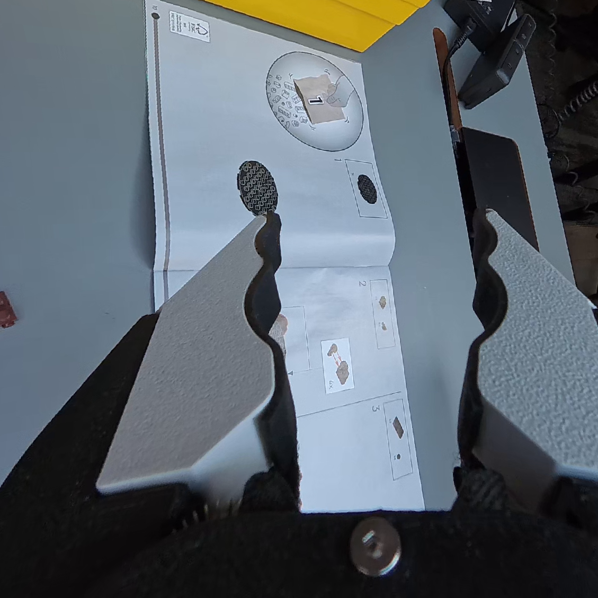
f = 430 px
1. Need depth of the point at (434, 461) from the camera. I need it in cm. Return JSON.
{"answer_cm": 34.2}
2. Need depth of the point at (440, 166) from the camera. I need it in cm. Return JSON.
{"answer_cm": 39.3}
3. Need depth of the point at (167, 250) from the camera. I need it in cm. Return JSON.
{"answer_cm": 27.1}
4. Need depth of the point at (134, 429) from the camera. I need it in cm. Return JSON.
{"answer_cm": 7.7}
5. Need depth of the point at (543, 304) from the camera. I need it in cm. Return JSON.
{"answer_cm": 8.4}
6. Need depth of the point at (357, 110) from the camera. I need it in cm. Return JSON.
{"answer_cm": 35.8}
